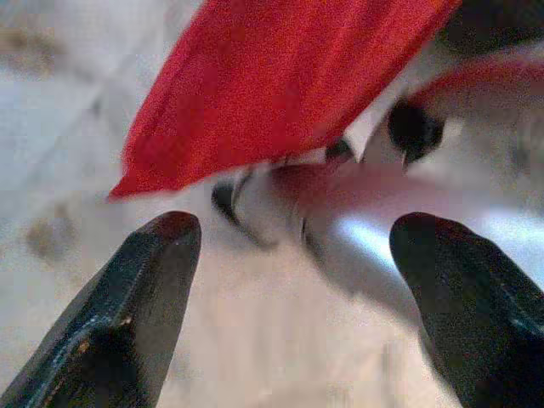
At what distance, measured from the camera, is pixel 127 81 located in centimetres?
74.1

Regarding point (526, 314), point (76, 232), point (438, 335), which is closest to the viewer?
point (526, 314)

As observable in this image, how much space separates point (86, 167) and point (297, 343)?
0.579 metres

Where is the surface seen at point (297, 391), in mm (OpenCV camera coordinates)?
(52, 401, 725)

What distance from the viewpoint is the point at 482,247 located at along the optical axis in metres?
0.072

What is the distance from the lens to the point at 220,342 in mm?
707

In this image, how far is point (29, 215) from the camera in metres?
0.671

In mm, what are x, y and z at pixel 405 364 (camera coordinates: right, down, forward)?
(302, 369, 778)

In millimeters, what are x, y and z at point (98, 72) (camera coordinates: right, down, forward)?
(-376, -279, 734)

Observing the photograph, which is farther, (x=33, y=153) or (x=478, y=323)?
(x=33, y=153)

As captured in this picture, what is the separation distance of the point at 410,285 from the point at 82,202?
2.419ft

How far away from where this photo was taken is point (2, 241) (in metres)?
0.654

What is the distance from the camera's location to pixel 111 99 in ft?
2.396

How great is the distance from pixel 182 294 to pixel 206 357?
2.255ft

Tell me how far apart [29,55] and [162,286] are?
873mm

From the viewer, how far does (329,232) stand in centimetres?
21.1

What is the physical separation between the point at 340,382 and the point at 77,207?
66.4 centimetres

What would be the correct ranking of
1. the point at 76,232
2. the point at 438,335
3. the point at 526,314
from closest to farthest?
1. the point at 526,314
2. the point at 438,335
3. the point at 76,232

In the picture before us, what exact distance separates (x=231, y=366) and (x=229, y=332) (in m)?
0.070

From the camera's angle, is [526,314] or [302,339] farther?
[302,339]

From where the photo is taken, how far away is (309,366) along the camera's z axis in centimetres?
73.8

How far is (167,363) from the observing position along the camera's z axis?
0.079 m

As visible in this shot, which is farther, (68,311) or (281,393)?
(281,393)
